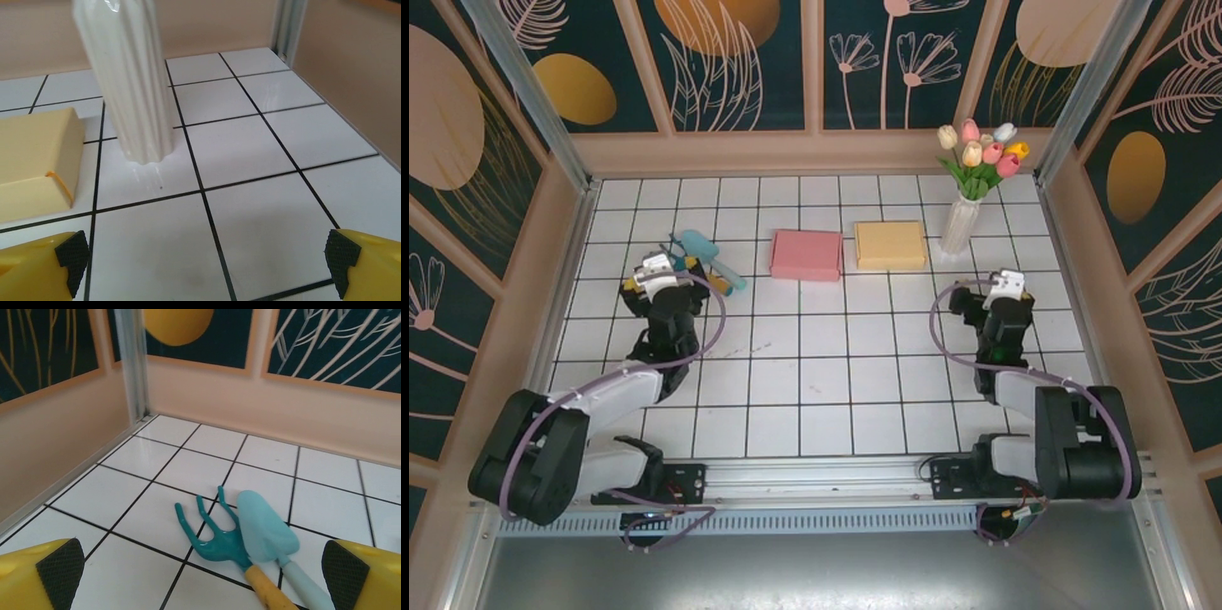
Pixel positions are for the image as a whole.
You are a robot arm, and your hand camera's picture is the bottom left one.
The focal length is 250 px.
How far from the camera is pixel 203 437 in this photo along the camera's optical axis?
47.9 centimetres

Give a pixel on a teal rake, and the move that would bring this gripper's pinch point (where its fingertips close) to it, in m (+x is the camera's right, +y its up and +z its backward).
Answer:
[224, 546], offset (0.027, -0.061, -0.181)

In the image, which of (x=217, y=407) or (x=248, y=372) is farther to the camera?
(x=217, y=407)

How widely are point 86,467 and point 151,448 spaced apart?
4.36 inches

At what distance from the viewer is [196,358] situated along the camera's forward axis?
493 millimetres

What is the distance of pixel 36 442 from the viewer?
365mm

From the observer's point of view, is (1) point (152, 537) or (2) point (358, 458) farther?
(2) point (358, 458)

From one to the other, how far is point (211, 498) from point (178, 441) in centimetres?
15.7

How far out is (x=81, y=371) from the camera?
0.423 meters

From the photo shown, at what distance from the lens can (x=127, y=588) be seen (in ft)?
0.797

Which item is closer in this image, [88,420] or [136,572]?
[136,572]

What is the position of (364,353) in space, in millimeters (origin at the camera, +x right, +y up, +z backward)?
(260, 168, -386)

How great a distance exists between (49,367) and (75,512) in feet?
0.726

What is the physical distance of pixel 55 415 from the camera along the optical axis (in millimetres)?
387

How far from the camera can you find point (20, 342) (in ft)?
1.053

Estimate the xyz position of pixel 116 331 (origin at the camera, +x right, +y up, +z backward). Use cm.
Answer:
(-16.0, 25.1, -47.6)

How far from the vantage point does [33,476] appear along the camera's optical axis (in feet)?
1.215

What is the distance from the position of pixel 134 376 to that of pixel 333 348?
38.3 centimetres
